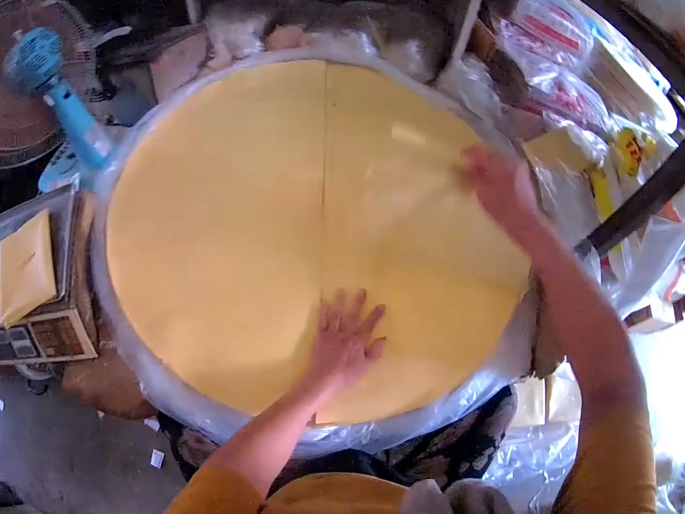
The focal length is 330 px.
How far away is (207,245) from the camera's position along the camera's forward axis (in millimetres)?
592

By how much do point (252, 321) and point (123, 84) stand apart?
0.648 m

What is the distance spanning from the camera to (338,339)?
493 mm

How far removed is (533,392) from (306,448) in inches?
22.78

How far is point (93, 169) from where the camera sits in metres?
0.511

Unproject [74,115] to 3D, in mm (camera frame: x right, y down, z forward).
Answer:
(-551, -305, 461)

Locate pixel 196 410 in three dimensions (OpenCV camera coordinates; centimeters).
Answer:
(-21.8, 23.5, 42.3)

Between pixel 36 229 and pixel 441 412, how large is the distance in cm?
78.5

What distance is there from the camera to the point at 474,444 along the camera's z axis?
1.600 feet

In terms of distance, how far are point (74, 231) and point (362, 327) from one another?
0.537 m

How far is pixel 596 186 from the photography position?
0.576 meters

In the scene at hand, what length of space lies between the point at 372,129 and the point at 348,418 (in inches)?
23.16

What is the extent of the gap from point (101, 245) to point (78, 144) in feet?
0.839

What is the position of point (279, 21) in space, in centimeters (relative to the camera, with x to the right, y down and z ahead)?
(-16.2, -68.3, 74.9)

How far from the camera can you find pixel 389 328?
1.726 feet

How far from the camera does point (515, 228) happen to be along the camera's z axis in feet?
1.039

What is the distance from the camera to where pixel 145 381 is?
41.9cm

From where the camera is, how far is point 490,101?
71.8 cm
